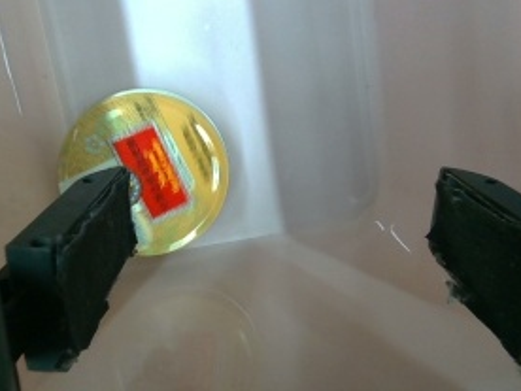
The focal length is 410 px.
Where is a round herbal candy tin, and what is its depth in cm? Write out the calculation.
Location: (144, 131)
Edges: (86, 113), (214, 219)
Span in the image = sqrt((214 - 86)^2 + (219 - 113)^2) = 166 px
Real span: about 7.1 cm
Depth = focal length * real span / span in the image = 410 * 7.1 / 166 = 17.5 cm
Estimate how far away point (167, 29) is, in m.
0.19
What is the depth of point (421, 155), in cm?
20.6
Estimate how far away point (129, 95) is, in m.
0.17
